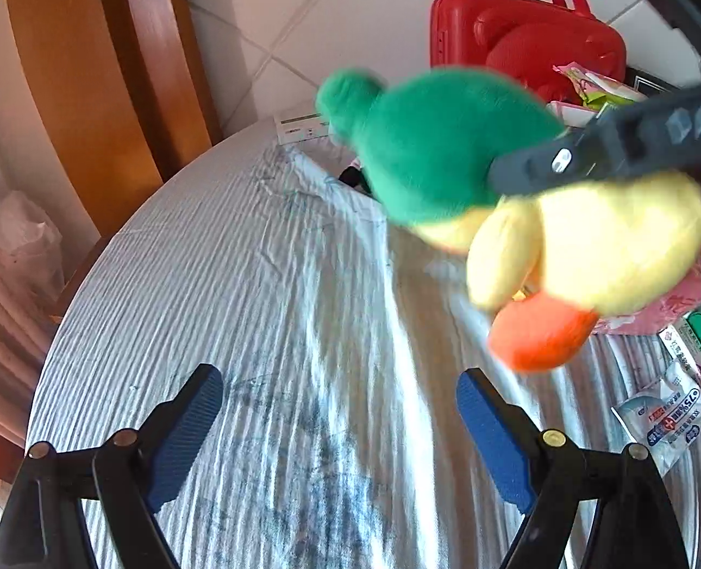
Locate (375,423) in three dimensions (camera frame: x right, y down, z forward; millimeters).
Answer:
(17, 88, 199)

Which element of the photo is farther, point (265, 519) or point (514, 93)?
point (265, 519)

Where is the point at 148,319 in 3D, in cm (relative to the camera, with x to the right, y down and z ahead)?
(-18.9, 3.4, 27.1)

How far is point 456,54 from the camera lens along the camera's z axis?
330 millimetres

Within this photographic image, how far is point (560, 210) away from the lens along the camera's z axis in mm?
103

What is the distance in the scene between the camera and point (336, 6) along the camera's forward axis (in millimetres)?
451

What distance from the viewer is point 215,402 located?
4.11 inches

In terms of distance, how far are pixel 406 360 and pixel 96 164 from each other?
0.75m

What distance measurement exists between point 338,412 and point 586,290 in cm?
16.3

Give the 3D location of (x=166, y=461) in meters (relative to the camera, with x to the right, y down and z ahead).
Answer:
(-0.046, 0.046, 0.067)

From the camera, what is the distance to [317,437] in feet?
0.65

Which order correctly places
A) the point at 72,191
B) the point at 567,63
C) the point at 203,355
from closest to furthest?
the point at 203,355
the point at 567,63
the point at 72,191

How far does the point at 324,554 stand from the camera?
14.5 cm

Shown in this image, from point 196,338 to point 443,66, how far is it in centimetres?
42.6

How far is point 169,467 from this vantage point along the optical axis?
68 mm

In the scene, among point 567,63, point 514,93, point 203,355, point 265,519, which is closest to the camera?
point 514,93

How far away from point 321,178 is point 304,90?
13.06 inches

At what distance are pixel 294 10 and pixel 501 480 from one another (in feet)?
2.28

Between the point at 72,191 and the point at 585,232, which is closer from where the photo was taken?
the point at 585,232

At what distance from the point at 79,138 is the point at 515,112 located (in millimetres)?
791

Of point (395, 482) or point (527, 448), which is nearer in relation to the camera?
point (527, 448)

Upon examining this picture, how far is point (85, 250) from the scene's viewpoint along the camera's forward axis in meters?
0.84

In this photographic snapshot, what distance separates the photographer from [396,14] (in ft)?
1.50
